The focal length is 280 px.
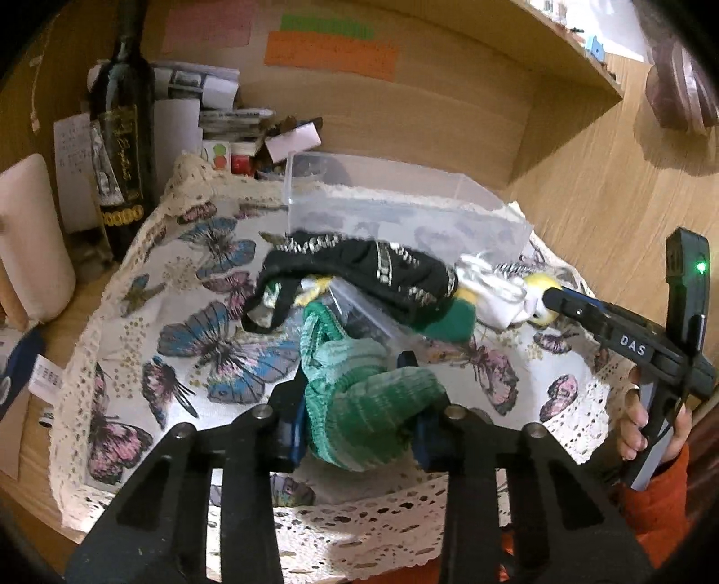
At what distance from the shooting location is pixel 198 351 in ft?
0.477

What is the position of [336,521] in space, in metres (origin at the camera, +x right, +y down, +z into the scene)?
(-0.011, 0.108, 0.096)

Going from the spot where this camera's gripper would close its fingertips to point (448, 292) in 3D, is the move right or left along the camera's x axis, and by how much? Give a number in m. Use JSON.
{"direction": "right", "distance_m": 0.052}

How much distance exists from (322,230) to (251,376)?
12.7 centimetres

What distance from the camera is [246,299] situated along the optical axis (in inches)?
7.29

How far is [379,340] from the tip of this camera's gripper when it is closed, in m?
0.025

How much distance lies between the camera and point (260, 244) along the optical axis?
0.855 ft

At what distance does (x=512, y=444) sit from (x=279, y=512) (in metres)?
0.105

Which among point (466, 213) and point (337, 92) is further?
point (337, 92)

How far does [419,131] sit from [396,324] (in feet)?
1.368

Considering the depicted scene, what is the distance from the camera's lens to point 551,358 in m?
0.200

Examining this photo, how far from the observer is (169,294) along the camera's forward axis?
6.90 inches

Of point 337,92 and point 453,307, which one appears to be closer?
point 453,307

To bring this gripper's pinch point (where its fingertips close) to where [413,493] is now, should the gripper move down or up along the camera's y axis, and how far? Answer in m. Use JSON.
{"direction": "down", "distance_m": 0.069}

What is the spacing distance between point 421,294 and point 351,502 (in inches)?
4.45

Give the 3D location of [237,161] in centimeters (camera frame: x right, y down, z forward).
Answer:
(-15.3, -16.1, 29.5)

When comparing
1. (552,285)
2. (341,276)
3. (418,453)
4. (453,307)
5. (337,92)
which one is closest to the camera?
(418,453)

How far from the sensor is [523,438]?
2.49 inches

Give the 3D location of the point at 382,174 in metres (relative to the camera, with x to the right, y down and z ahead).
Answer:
(0.031, -0.161, 0.361)

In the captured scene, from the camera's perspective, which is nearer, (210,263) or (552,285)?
(552,285)

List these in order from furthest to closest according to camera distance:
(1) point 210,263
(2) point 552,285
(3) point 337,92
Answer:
(3) point 337,92
(1) point 210,263
(2) point 552,285

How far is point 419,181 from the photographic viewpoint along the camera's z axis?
1.237ft

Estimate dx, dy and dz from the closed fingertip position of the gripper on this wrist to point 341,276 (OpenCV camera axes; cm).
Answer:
(-0.9, -4.2, 1.2)

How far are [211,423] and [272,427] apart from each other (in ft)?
0.224

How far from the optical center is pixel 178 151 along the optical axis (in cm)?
24.4

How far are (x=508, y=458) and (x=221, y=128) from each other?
36.6 cm

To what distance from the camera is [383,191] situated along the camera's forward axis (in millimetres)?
392
